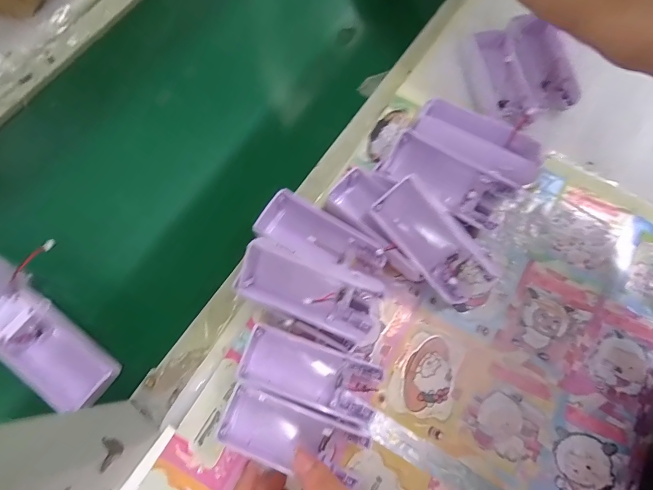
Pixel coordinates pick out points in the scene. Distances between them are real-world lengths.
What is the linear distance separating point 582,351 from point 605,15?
26.6 centimetres

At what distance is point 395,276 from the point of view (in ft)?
1.099

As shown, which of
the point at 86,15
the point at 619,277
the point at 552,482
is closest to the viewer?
the point at 552,482

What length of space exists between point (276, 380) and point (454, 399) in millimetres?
145

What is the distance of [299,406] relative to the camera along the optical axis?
10.96 inches

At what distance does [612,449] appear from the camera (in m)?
0.298

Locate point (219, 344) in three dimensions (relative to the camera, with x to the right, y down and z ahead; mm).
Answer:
(-89, 83, 315)

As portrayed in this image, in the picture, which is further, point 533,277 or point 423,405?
point 533,277

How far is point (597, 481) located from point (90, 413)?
370 millimetres

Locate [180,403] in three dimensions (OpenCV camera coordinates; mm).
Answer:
(-115, 125, 300)

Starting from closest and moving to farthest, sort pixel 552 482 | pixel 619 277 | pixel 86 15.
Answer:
pixel 552 482 → pixel 619 277 → pixel 86 15

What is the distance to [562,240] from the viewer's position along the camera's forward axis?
0.350 metres

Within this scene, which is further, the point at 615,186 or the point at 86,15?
the point at 86,15

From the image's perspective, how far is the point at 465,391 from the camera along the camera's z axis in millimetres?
310

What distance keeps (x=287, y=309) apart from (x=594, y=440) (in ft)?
0.869

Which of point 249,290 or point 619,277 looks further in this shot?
point 619,277

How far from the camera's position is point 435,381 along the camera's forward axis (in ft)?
1.023

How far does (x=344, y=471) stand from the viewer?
284 millimetres

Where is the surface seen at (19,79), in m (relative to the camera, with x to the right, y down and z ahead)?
(-0.331, -0.179, 0.408)

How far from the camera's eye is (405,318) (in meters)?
0.326

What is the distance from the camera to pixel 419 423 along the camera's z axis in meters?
0.302

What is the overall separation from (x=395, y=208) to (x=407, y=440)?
0.605ft

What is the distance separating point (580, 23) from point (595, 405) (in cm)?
30.8
